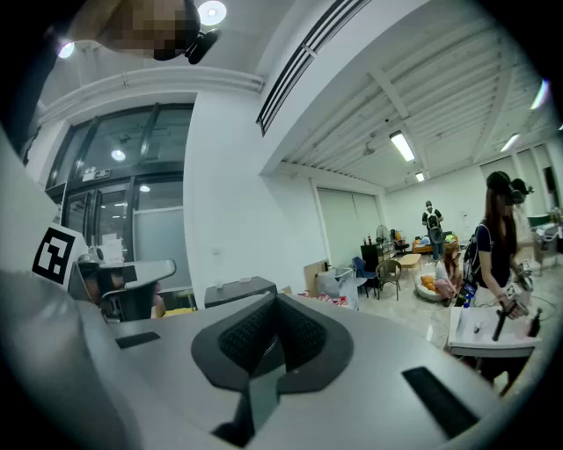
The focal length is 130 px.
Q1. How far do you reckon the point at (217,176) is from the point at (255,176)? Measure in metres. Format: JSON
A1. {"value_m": 0.58}

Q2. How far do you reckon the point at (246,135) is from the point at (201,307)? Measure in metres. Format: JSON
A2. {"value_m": 2.72}

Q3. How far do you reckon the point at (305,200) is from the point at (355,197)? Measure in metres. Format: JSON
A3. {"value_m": 2.22}

